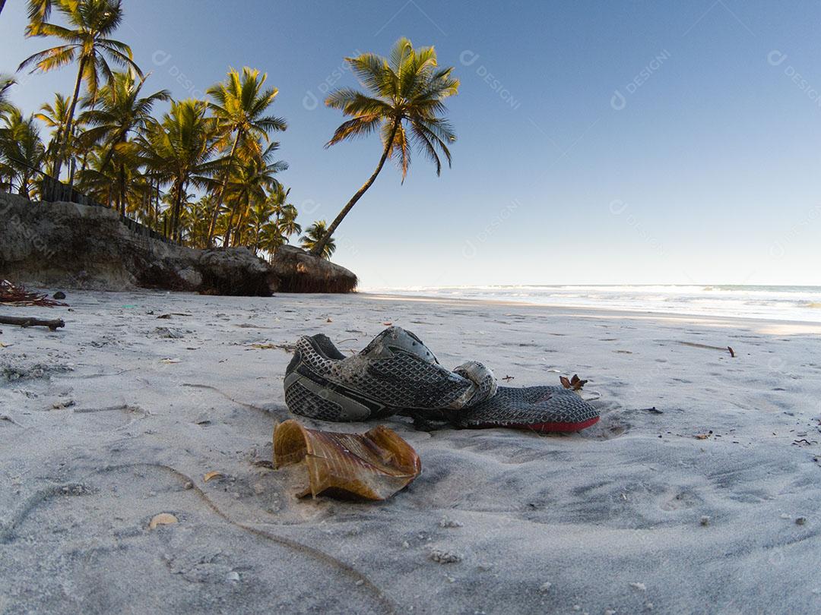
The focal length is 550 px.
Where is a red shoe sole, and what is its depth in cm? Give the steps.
Pixel: (546, 427)
Edge pixels: (478, 427), (597, 421)
Span in pixels = √((597 − 478)² + (427 − 421)²) = 119 px
Actual span ≈ 11.7 cm
Depth = focal length × actual span ÷ span in pixels = 550 × 11.7 ÷ 119 = 54.1 cm
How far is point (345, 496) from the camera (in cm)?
38.3
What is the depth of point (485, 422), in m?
0.550
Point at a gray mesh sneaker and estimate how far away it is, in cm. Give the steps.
Pixel: (378, 379)
Edge pixels: (285, 379), (495, 380)
Span in pixels = √((495 − 285)² + (380 − 379)²) = 210 px
Actual span ≈ 20.9 cm
Depth = focal length × actual span ÷ span in pixels = 550 × 20.9 ÷ 210 = 54.7 cm
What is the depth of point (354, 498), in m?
0.382
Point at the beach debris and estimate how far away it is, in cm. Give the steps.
Pixel: (348, 460)
Edge pixels: (274, 449), (420, 471)
Span in pixels = √((420 − 274)² + (471 − 449)²) = 148 px
Actual span ≈ 11.0 cm
Depth = focal length × actual span ÷ span in pixels = 550 × 11.0 ÷ 148 = 40.9 cm
